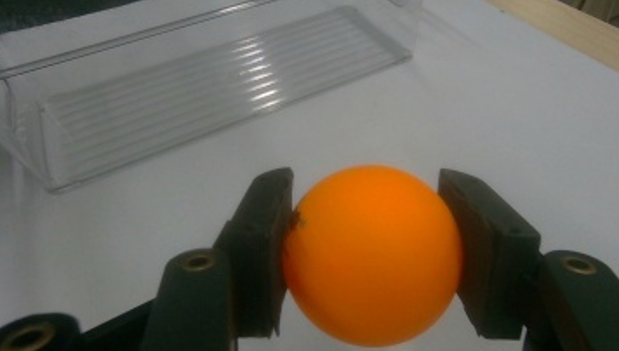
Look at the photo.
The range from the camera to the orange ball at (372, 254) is 66 millimetres.
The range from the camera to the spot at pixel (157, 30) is 180 millimetres.
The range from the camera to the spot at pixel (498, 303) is 68 millimetres.
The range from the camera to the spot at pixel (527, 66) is 264 millimetres.
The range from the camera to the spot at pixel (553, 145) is 216 millimetres.
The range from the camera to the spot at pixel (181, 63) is 284 millimetres.
